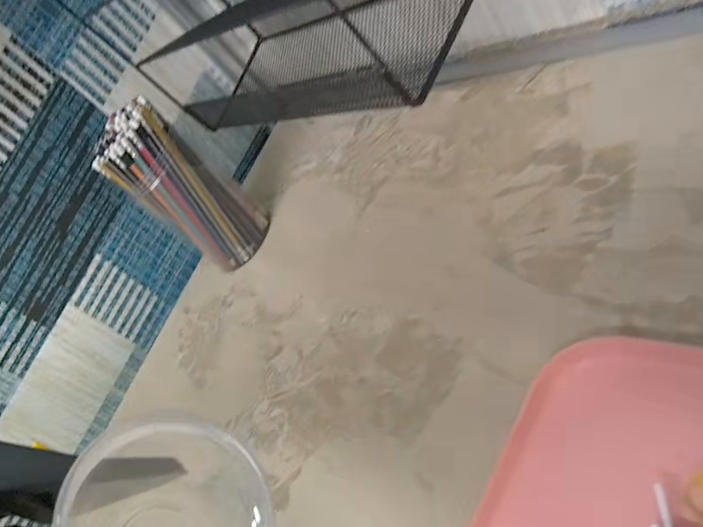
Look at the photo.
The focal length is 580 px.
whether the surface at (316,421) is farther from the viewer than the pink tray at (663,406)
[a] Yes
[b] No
[a]
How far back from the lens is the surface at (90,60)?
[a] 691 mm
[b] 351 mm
[a]
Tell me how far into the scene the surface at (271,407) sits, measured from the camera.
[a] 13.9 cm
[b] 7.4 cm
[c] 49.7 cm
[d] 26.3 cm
[c]
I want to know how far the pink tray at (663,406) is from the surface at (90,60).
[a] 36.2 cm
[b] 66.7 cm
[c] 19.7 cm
[b]
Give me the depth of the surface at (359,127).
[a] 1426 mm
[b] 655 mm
[b]
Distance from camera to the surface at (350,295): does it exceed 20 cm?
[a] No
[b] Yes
[b]
